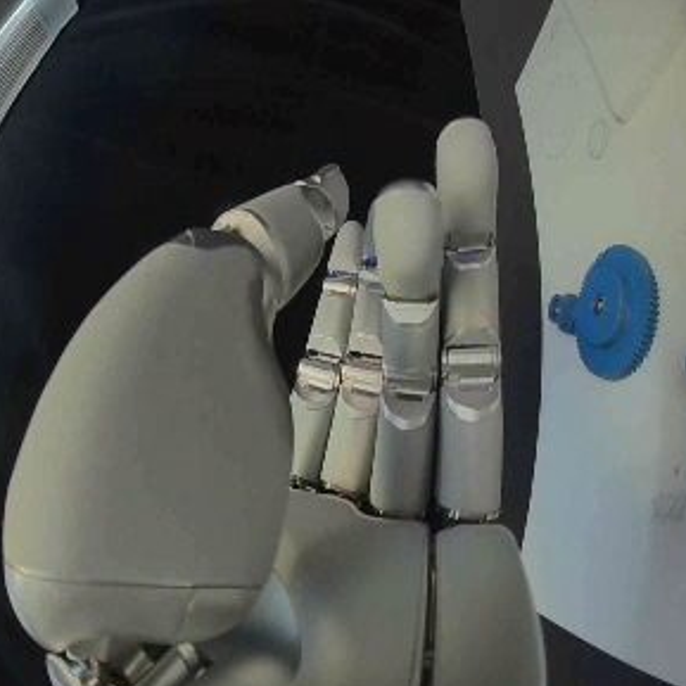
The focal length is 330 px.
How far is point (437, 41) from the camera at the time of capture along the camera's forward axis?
30.03 inches

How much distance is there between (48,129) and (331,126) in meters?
0.911

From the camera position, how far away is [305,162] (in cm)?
67.1

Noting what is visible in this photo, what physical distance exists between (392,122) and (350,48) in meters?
0.229

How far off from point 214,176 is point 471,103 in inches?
26.49

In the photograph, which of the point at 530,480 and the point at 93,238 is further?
the point at 93,238

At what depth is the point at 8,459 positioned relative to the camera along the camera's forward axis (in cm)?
48.3

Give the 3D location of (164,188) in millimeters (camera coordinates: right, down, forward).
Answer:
(-403, -287, 630)

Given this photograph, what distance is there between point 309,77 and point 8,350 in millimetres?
985

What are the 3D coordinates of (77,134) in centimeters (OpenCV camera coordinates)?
(-75.7, -49.4, 63.9)

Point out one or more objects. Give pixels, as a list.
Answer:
- blue gear (613, 312)

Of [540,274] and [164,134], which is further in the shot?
[164,134]

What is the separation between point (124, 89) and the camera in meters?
0.674

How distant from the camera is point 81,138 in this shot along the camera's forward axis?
63.7 centimetres

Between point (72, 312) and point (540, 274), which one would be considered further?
point (72, 312)

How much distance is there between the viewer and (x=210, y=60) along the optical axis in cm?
70.2

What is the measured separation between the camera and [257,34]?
0.726 metres

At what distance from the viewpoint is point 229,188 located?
0.644m
